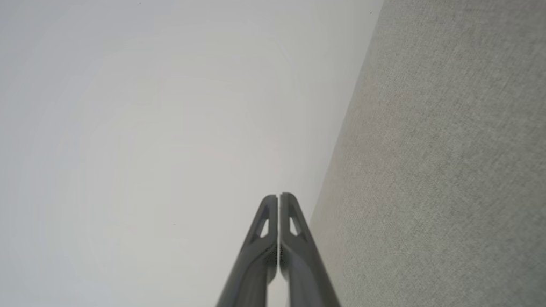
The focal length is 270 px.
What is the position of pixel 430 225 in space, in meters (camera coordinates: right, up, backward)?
(0.111, -0.050, -0.184)

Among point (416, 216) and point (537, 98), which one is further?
point (416, 216)

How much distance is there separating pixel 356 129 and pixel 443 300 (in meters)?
0.205

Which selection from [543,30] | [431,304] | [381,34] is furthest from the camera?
[381,34]

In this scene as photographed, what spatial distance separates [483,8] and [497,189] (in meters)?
0.112

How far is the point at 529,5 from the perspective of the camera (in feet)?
0.430

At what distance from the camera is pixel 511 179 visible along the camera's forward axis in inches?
5.24

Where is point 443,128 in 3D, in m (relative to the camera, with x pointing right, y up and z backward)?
(0.119, 0.017, -0.183)

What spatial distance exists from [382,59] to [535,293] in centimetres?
24.1

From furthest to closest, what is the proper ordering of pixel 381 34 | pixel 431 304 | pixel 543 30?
pixel 381 34 > pixel 431 304 > pixel 543 30

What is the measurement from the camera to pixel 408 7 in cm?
25.2

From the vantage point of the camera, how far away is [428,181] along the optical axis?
192mm

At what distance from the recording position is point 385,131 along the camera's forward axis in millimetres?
257

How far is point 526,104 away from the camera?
0.129m

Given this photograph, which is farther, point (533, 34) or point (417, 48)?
point (417, 48)

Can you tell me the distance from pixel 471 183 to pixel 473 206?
0.013 m

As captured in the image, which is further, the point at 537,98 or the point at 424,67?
the point at 424,67

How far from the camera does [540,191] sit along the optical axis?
119 millimetres

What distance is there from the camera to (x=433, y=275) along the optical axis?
17.7 cm

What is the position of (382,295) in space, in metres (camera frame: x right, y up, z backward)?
(0.097, -0.126, -0.230)

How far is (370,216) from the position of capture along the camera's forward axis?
0.265 metres

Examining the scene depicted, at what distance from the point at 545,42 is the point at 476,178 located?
77mm
